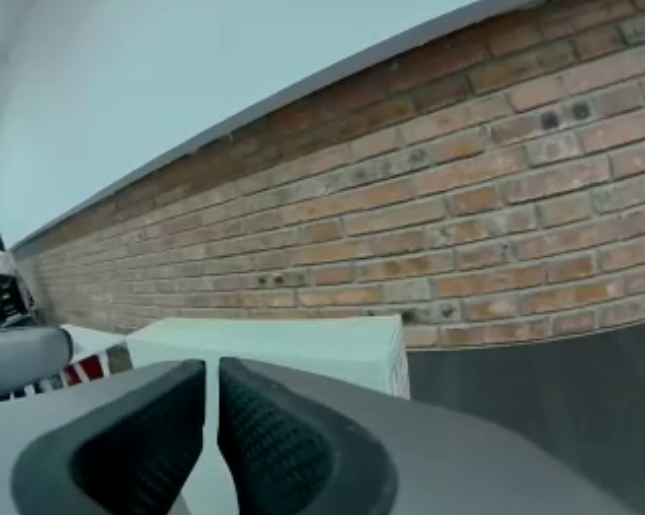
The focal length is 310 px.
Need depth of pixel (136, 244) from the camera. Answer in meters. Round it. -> about 1.18 meters
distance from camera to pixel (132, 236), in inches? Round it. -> about 46 inches
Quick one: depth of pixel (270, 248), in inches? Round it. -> about 35 inches
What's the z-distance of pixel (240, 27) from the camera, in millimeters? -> about 610 millimeters
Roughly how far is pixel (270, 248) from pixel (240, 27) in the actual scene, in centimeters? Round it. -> about 61 centimeters
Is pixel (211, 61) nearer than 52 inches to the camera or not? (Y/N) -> Y
